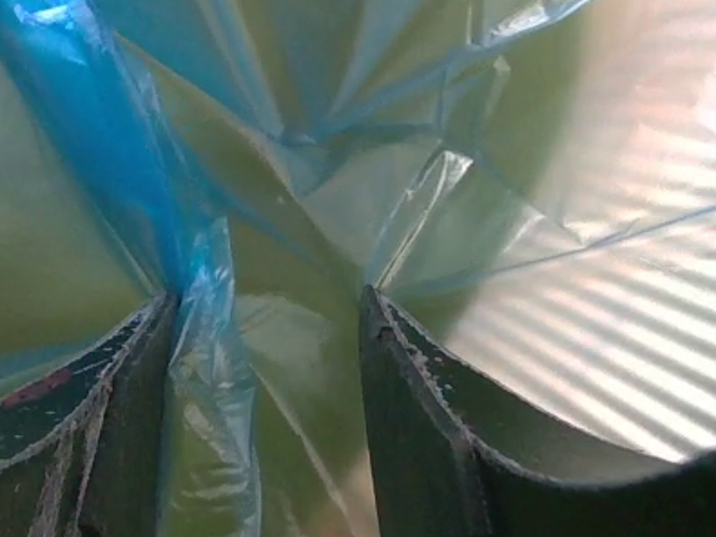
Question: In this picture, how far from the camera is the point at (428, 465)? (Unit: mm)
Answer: 84 mm

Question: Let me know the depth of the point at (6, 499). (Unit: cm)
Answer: 5.3 cm

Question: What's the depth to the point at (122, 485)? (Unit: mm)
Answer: 88 mm

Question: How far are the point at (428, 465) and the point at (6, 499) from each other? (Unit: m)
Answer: 0.047 m

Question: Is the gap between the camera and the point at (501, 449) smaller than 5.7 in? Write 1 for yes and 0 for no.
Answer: 1

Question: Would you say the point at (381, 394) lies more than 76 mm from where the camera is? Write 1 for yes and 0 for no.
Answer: 1

